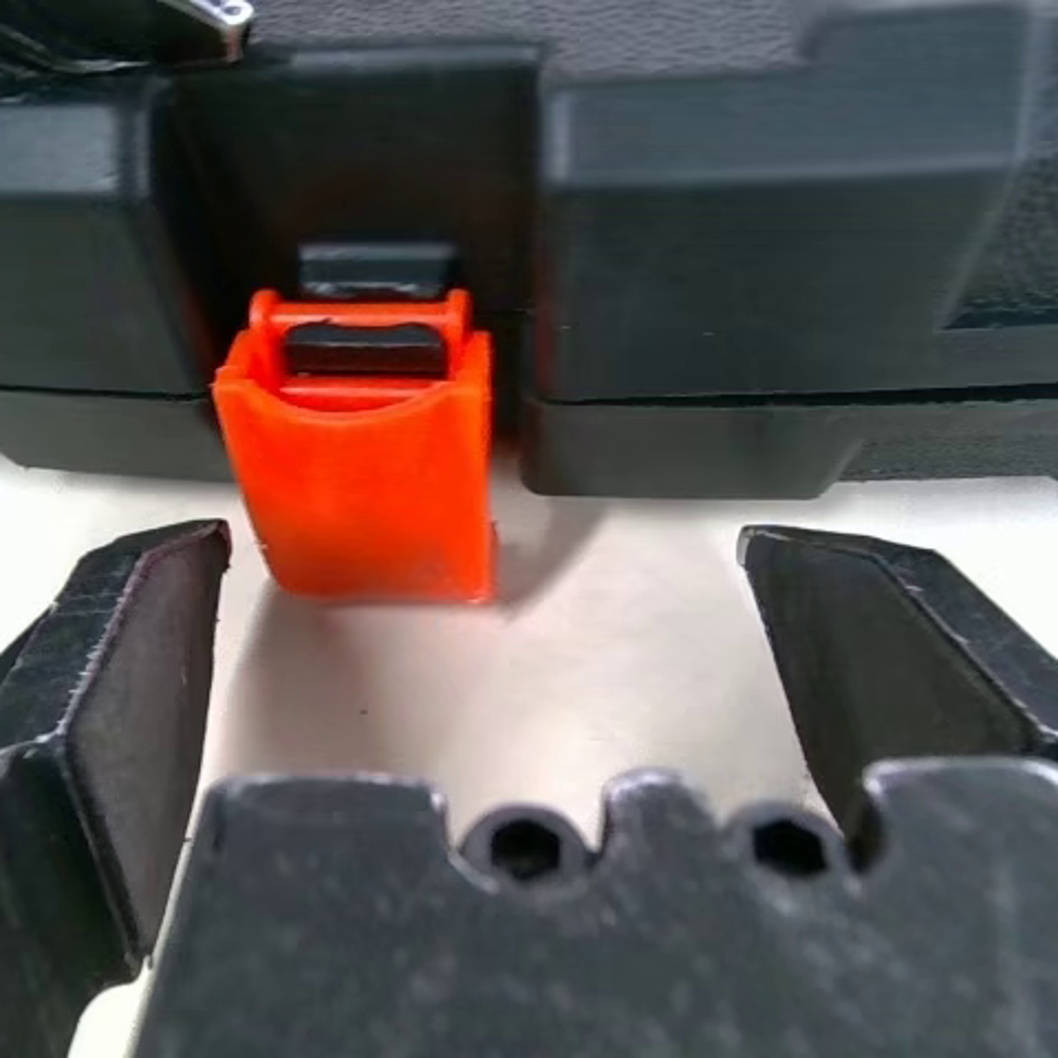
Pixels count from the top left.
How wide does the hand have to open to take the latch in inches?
1.1
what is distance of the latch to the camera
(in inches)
3.4
